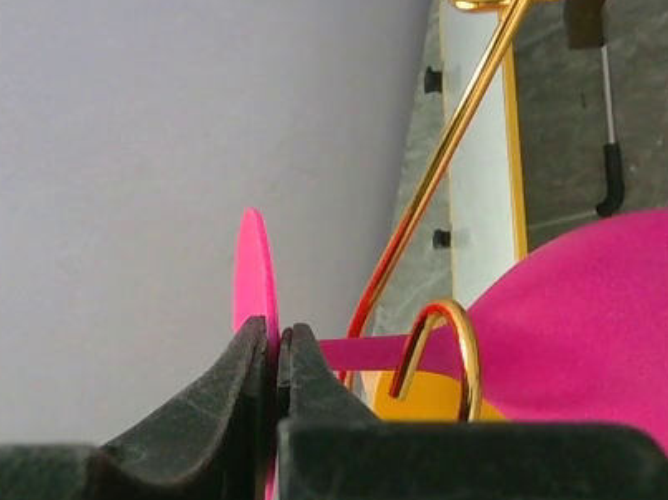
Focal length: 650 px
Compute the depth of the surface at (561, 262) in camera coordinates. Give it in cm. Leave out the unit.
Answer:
17.4
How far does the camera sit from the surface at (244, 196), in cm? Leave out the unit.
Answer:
62.7
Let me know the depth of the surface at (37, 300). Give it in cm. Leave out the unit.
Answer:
55.0
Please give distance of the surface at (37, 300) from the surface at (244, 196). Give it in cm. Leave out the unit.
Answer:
20.9
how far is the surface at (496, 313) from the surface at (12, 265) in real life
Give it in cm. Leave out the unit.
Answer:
48.0
